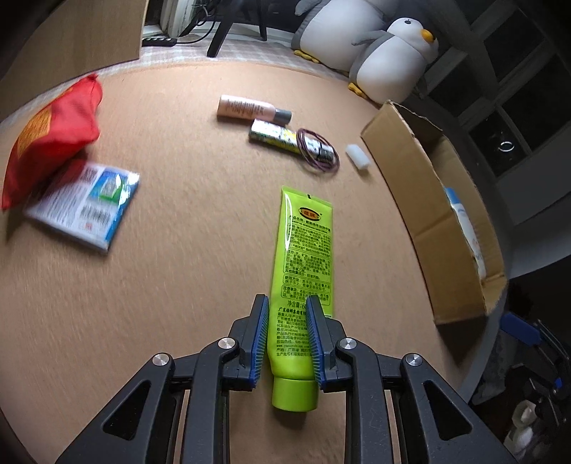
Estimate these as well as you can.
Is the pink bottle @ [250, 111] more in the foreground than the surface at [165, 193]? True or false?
false

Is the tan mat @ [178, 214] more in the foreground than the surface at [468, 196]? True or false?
true

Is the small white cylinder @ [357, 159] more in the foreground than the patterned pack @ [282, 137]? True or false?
false

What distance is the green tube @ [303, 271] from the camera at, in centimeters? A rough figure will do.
about 14cm

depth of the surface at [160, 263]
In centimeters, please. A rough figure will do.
about 12cm

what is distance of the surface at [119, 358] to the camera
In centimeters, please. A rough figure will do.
about 9cm

